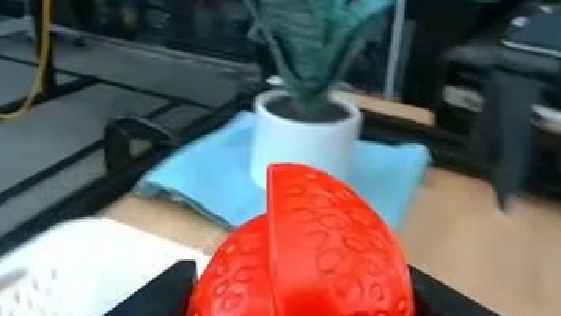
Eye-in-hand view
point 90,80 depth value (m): 3.053
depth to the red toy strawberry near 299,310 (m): 0.070
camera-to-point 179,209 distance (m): 0.428
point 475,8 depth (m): 0.800
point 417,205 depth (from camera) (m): 0.482
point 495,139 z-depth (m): 0.306
